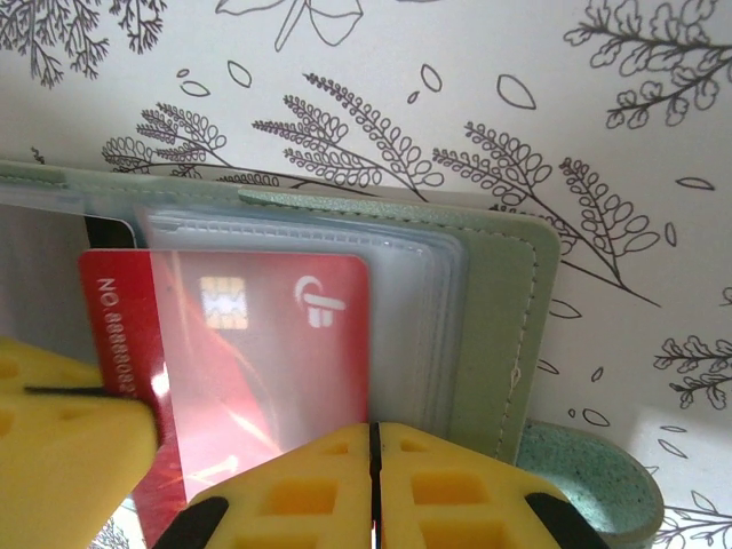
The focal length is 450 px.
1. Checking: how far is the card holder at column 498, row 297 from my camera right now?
0.076 meters
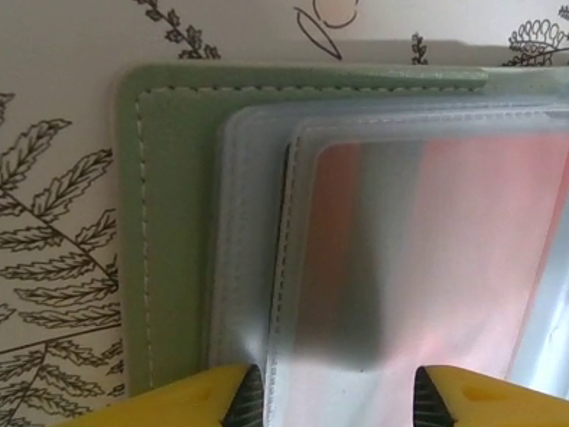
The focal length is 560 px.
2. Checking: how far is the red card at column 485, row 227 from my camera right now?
0.106 meters
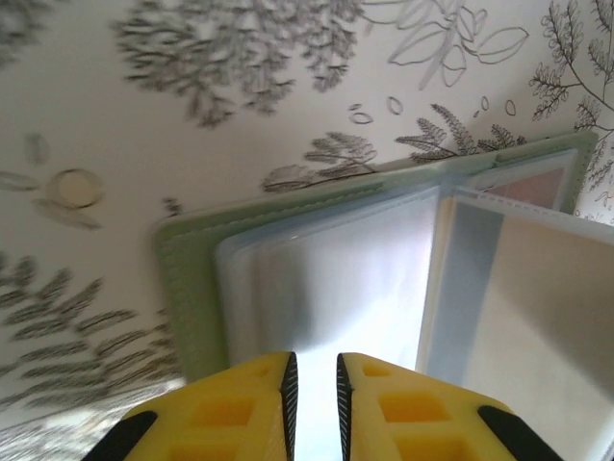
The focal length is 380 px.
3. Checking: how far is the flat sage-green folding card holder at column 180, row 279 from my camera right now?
0.083 meters
